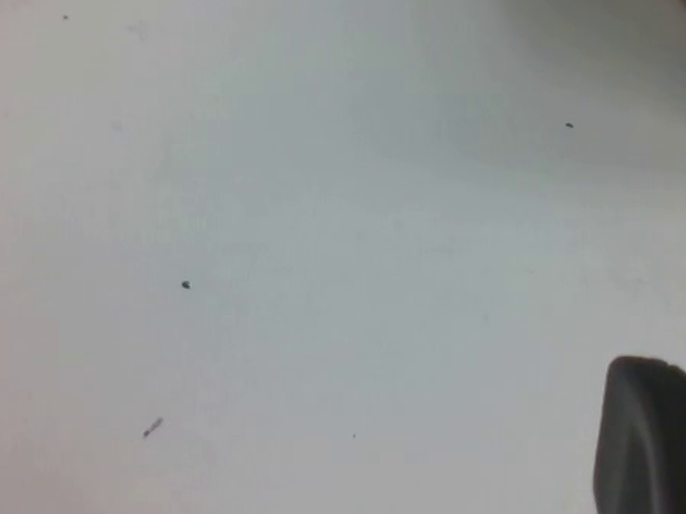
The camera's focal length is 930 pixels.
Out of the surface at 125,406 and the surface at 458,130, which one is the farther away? the surface at 458,130
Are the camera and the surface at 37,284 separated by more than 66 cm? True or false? false
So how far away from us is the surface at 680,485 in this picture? 8.1 cm
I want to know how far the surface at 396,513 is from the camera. 23.3 cm
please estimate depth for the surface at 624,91 38.6 cm
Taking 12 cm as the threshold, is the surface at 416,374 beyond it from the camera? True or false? true
